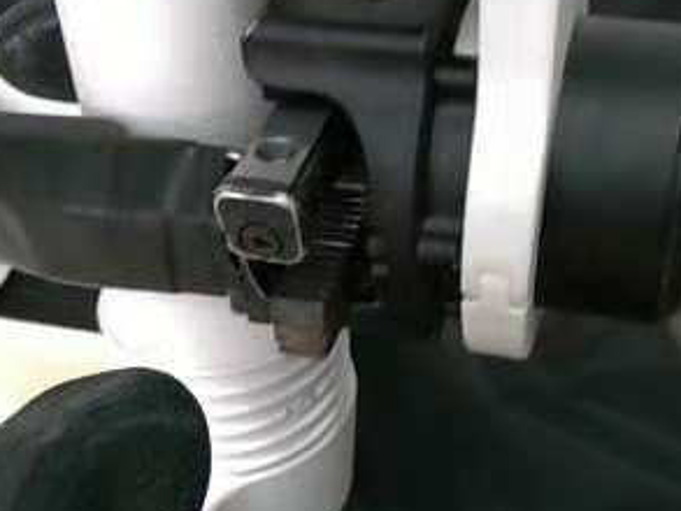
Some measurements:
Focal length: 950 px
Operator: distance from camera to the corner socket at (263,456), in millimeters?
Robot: 215 millimeters or so.
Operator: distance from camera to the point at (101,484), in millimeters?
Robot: 78 millimeters or so.
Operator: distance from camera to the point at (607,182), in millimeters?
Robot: 129 millimeters or so.
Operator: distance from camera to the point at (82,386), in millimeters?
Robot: 92 millimeters or so.
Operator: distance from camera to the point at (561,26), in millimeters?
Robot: 126 millimeters or so.
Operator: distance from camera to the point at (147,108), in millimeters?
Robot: 166 millimeters or so.
